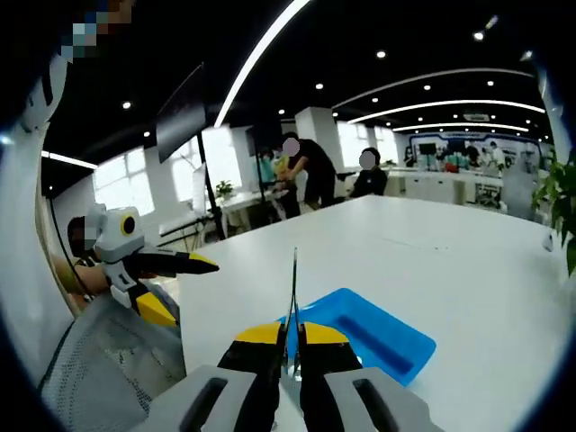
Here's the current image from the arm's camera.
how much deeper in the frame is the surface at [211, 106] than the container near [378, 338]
Seen from the camera, the surface at [211, 106] lies further off than the container near [378, 338] by about 2.71 metres.
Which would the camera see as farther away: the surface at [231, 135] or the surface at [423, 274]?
Between the surface at [231, 135] and the surface at [423, 274], the greater distance from the camera belongs to the surface at [231, 135].
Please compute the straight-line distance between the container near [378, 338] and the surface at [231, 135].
The surface at [231, 135] lies at a distance from the container near [378, 338] of about 4.63 metres.
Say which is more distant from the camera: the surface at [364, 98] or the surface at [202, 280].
Seen from the camera, of the surface at [364, 98] and the surface at [202, 280] the further one is the surface at [364, 98].
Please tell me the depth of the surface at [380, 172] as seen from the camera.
The distance from the camera to the surface at [380, 172] is 1.78 metres.
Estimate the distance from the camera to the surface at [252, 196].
The surface at [252, 196] has a depth from the camera of 2.42 metres.
